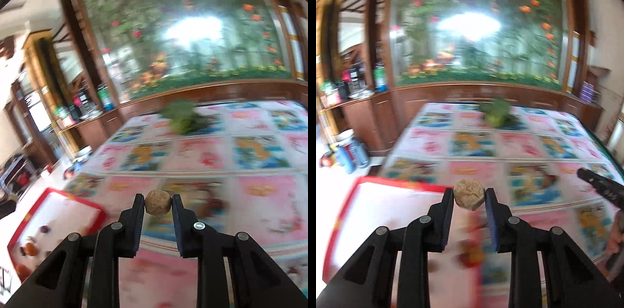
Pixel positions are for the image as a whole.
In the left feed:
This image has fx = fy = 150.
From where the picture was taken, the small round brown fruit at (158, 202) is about 11.4 centimetres away.
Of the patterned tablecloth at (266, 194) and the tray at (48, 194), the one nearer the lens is the patterned tablecloth.
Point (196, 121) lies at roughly 39.1 centimetres from the camera.
